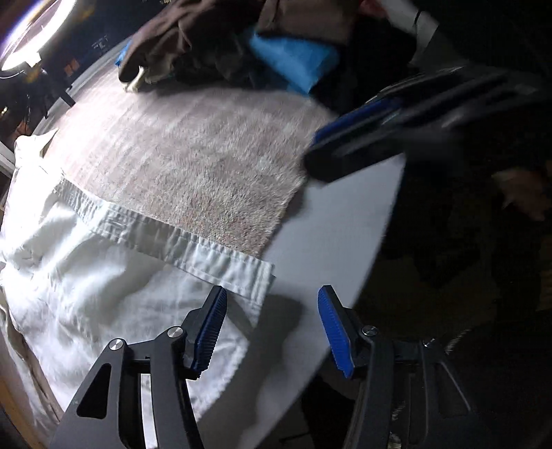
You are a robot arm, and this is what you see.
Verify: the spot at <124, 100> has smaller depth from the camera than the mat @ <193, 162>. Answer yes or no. no
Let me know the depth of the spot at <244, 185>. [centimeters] Approximately 15.3 cm.
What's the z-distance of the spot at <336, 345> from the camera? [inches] 3.0 in from the camera.
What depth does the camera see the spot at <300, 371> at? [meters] That's 0.116 m.
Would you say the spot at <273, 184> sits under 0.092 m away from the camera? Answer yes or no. no
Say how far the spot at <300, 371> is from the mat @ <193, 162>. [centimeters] roughly 17.7 cm
